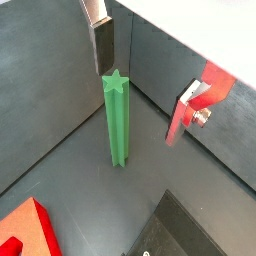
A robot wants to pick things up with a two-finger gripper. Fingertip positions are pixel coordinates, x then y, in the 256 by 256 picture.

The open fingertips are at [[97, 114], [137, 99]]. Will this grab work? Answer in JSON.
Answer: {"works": true}

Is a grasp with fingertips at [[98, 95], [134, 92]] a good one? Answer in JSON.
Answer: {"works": true}

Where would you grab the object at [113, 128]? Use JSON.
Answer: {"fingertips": [[97, 105], [136, 101]]}

